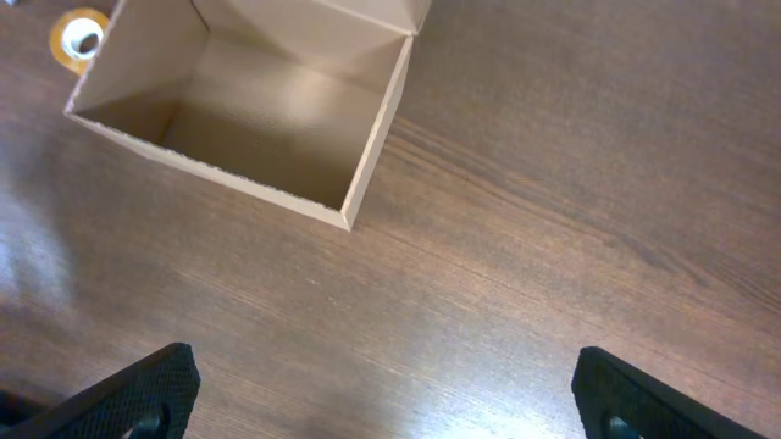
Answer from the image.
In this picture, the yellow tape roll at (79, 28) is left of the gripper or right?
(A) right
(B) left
B
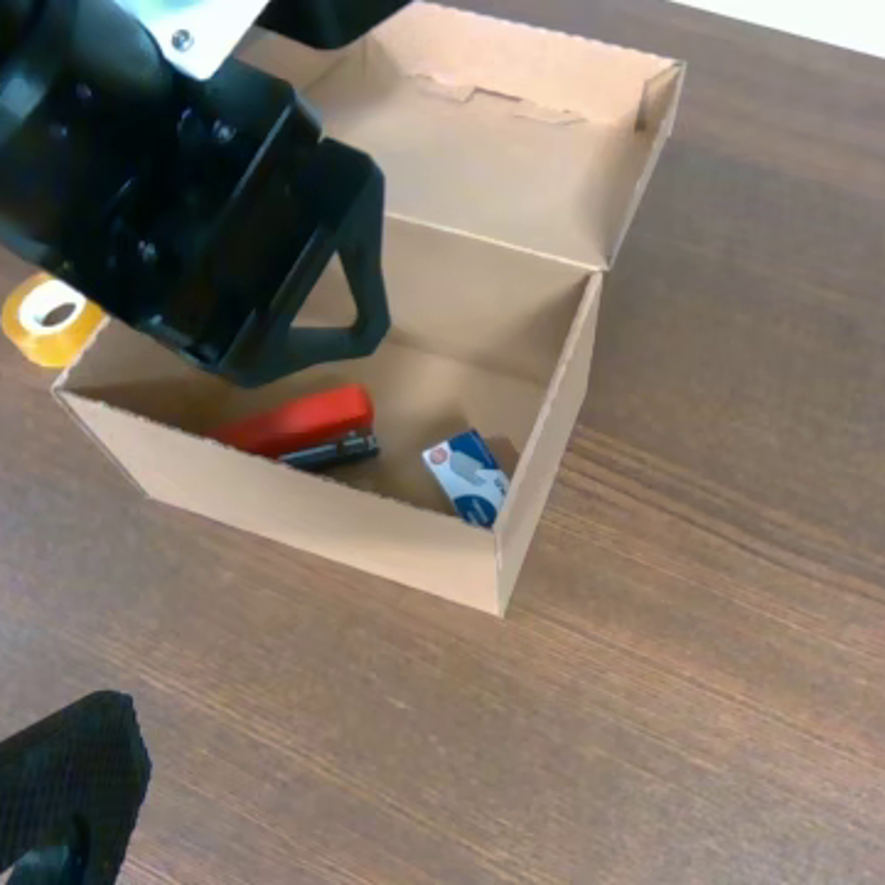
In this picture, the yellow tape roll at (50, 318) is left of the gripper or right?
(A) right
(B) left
B
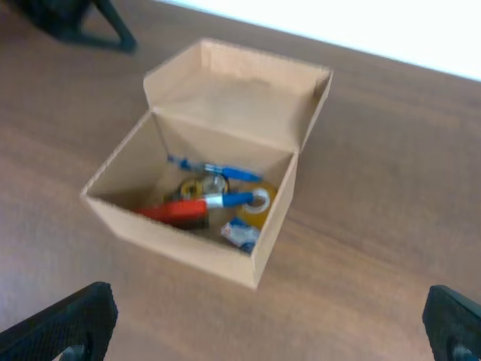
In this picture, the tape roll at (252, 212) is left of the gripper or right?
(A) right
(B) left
B
